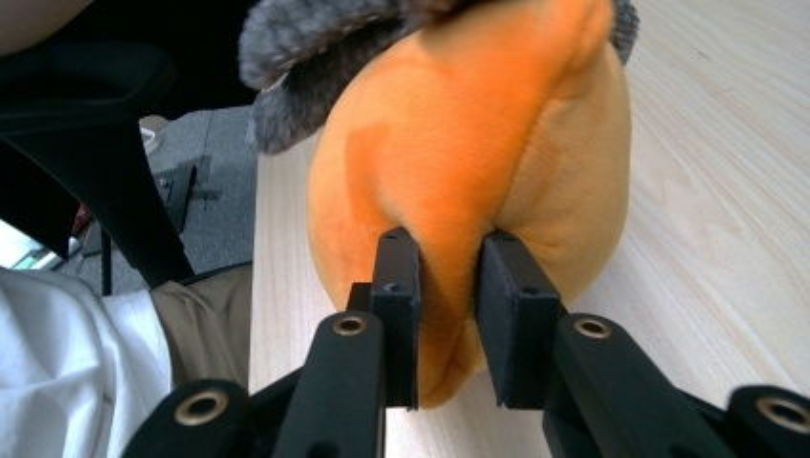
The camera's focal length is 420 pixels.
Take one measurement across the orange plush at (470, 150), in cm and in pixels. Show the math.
Actual size ≈ 9.2 cm
Endpoints: (390, 49), (582, 289)
Size in pixels = sqrt((582 - 390)^2 + (289 - 49)^2) = 307 px
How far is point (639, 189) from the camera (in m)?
0.24
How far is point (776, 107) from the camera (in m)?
0.27
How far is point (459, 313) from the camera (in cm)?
10.1
